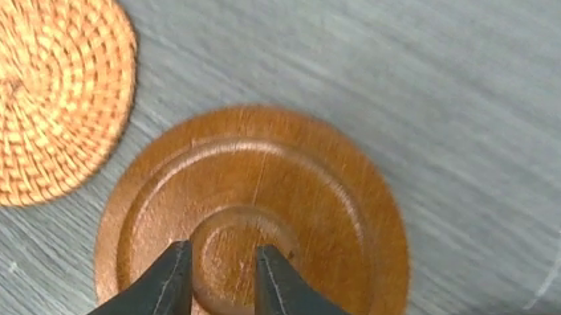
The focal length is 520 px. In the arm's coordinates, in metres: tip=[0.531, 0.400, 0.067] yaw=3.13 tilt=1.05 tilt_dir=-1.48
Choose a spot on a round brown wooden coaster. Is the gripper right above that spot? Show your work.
Round brown wooden coaster: pixel (240, 179)
Where the gripper would land: (240, 258)
Error right in the picture ≈ 0.002 m
Error up in the picture ≈ 0.027 m
Picture right, in the arm's axes = (cos(yaw), sin(yaw)) = (cos(3.13), sin(3.13)) = (-1.000, 0.012)
Picture up, in the arm's axes = (-sin(yaw), cos(yaw)) = (-0.012, -1.000)
Move = error right × picture right + error up × picture up = 0.002 × (-1.000, 0.012) + 0.027 × (-0.012, -1.000) = (-0.002, -0.027) m
Target = tip + move = (0.531, 0.400) + (-0.002, -0.027) = (0.529, 0.373) m
Length of the move = √((-0.002)² + (-0.027)²) = 0.027 m
Lined up (within 0.02 m)? 0.027 ≥ 0.02, so no
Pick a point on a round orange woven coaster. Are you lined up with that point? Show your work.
Round orange woven coaster: pixel (28, 78)
Where the gripper would land: (240, 258)
Error right in the picture ≈ -0.084 m
Error up in the picture ≈ 0.072 m
Picture right, in the arm's axes = (cos(yaw), sin(yaw)) = (cos(3.13), sin(3.13)) = (-1.000, 0.012)
Picture up, in the arm's axes = (-sin(yaw), cos(yaw)) = (-0.012, -1.000)
Move = error right × picture right + error up × picture up = -0.084 × (-1.000, 0.012) + 0.072 × (-0.012, -1.000) = (0.083, -0.073) m
Target = tip + move = (0.531, 0.400) + (0.083, -0.073) = (0.614, 0.327) m
Length of the move = √(0.083² + (-0.073)²) = 0.111 m
Lined up (within 0.02 m)? 0.111 ≥ 0.02, so no
